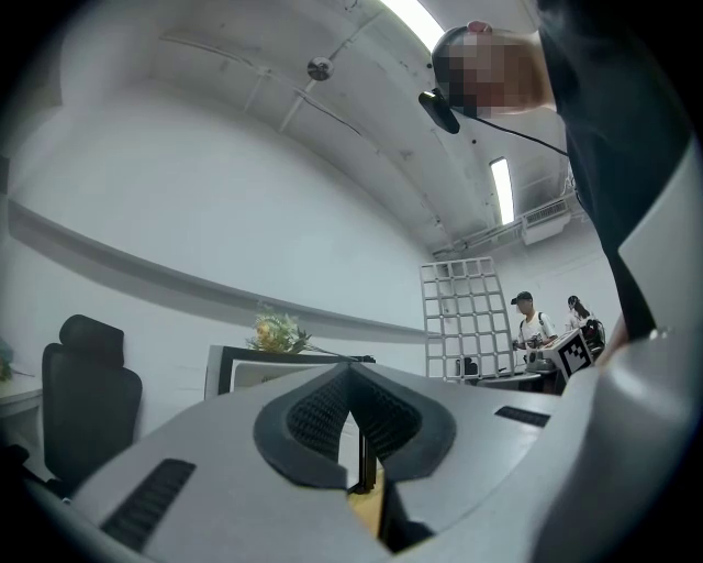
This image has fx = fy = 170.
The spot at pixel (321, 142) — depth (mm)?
I'd estimate 1414 millimetres.
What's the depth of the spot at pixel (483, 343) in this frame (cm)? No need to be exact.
That's 238 centimetres.
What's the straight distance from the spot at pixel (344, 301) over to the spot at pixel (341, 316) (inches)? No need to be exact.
Roughly 4 inches.
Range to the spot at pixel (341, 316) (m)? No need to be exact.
Roughly 1.13 metres.
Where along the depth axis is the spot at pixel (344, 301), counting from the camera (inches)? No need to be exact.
Around 46 inches.
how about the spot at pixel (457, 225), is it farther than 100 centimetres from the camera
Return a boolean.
true
